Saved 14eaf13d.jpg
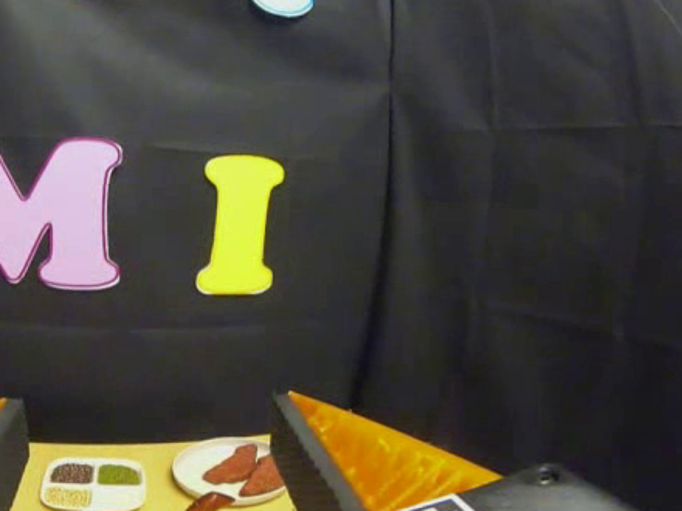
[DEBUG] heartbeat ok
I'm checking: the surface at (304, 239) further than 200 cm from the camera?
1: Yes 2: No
2
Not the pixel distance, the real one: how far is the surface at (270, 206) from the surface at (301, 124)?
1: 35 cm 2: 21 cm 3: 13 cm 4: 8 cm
2
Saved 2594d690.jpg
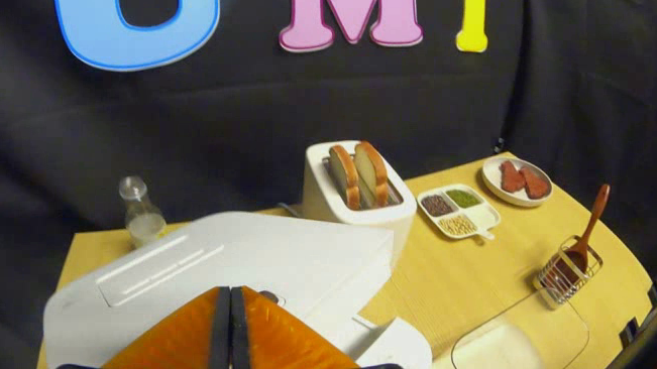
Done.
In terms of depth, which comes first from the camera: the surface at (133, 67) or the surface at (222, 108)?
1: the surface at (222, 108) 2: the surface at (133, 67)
2
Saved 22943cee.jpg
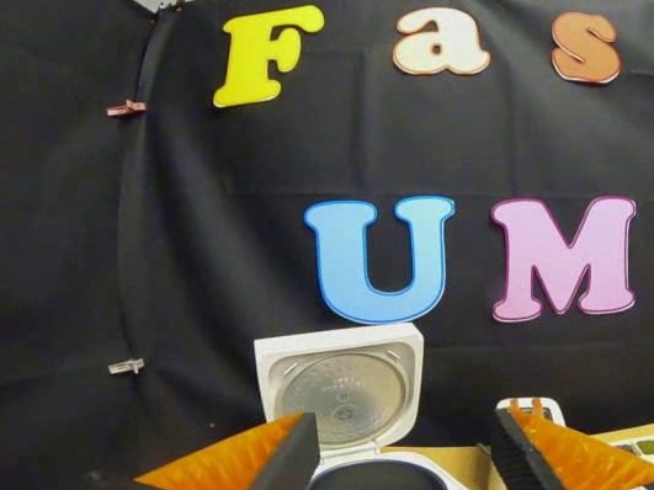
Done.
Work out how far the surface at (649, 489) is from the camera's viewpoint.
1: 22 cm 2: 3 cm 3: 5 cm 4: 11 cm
3
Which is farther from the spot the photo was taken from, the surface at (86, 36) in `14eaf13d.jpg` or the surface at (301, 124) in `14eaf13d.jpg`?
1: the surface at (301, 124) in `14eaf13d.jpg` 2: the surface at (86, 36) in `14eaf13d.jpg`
1
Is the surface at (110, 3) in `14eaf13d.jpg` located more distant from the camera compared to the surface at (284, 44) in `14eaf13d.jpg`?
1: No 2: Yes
1
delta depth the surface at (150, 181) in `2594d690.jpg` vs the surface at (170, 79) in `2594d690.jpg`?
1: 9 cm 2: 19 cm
1
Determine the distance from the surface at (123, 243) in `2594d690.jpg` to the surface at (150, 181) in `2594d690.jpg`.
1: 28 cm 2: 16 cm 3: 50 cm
2
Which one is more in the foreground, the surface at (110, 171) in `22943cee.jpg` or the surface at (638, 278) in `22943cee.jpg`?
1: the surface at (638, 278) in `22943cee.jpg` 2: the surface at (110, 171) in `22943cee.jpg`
1
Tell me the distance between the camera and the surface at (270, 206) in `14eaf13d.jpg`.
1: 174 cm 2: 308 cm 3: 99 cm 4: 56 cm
3
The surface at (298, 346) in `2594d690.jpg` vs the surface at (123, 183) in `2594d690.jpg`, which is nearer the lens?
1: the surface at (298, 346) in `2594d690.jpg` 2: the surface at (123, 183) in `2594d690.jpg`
1
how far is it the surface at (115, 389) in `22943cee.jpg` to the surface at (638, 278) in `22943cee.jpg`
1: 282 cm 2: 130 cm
2
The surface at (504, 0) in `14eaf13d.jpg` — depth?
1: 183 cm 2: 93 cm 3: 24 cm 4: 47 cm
2
